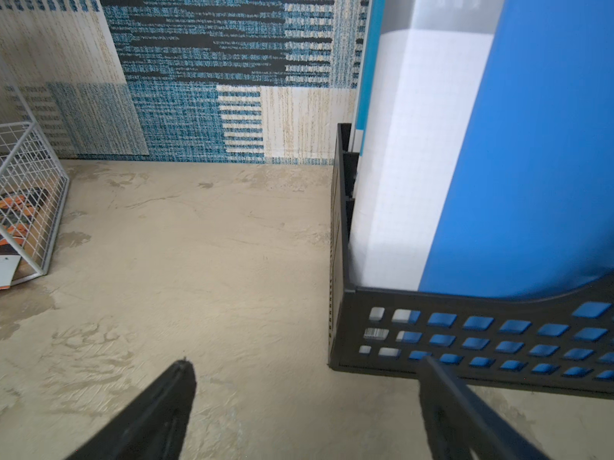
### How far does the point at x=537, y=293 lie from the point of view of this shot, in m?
0.161 m

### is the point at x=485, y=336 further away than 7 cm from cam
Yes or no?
yes

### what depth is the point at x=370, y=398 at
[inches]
7.3 in

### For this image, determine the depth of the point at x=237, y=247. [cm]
29.3 cm

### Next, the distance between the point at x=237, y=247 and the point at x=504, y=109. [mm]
253 mm

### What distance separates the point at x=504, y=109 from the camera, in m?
0.120 m

